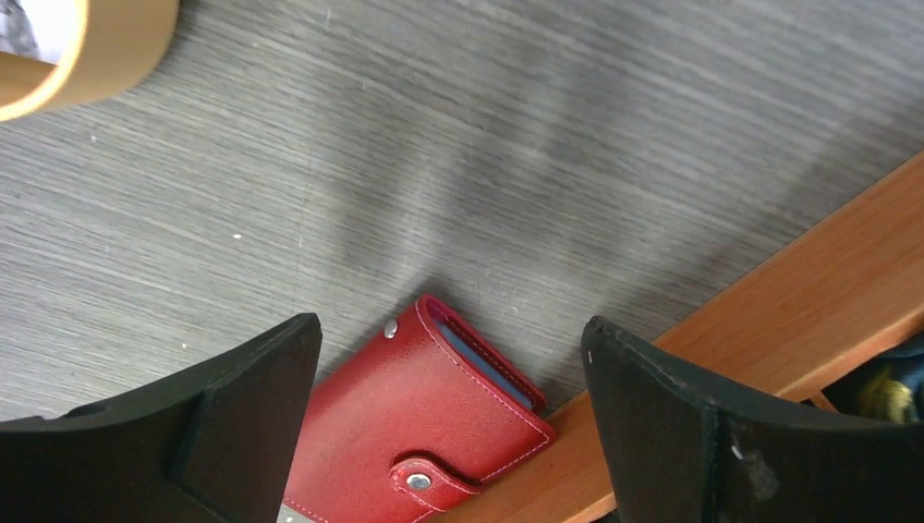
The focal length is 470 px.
Is the closed red card holder located at (420,436) to the gripper's left or to its right?
Left.
